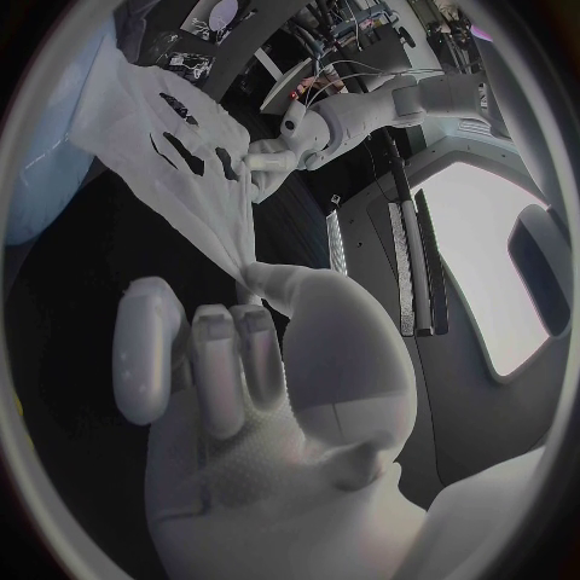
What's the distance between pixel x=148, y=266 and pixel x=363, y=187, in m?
3.143 m

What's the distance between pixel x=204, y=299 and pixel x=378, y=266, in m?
1.722 m

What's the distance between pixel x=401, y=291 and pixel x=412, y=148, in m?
2.803 m

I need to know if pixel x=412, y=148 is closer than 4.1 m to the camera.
yes

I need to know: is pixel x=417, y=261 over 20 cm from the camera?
yes

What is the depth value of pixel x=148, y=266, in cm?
48.9 cm

